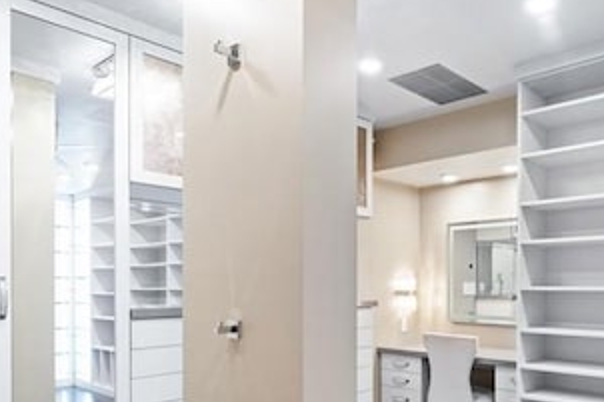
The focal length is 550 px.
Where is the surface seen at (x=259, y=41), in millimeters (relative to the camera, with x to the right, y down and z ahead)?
(-103, -428, 1647)

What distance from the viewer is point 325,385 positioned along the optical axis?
1427mm

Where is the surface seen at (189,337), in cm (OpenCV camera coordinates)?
(-36, 45, 184)

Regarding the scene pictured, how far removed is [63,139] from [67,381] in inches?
41.1

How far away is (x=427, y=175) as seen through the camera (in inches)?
180

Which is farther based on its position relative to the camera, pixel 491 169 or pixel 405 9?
pixel 491 169

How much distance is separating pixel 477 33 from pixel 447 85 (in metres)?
0.72

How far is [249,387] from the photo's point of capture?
1.55 meters

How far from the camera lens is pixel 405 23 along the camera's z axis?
275cm

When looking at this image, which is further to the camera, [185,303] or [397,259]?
[397,259]

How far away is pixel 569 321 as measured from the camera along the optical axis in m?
3.06

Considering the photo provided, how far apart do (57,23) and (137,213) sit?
84cm

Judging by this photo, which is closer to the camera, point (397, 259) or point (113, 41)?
point (113, 41)

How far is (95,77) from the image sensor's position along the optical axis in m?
2.75

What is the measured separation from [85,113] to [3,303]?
0.89 metres

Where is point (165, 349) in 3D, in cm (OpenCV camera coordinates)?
(-65, 73, 272)

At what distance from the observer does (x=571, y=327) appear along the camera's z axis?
304 centimetres

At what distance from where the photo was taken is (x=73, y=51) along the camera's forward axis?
2.69m

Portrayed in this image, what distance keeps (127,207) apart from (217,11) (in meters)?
1.20

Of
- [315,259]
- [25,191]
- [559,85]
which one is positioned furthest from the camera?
[559,85]

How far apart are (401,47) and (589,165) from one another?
1.30 meters

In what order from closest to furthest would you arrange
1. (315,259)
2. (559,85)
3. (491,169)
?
(315,259)
(559,85)
(491,169)

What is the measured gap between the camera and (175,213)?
2.86m
